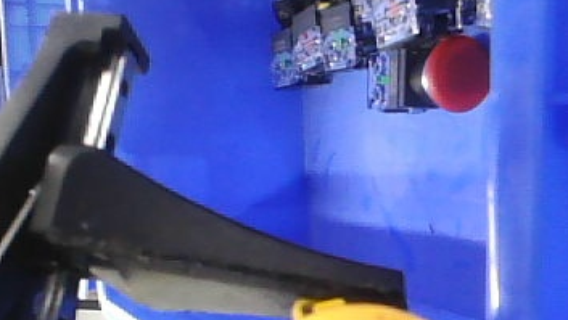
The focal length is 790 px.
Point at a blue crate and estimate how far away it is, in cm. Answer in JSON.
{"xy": [535, 216], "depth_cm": 15.4}
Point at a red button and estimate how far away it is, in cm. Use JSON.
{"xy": [456, 74], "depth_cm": 38.0}
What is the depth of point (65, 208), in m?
0.144
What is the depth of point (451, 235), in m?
0.426
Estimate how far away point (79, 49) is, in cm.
17.2
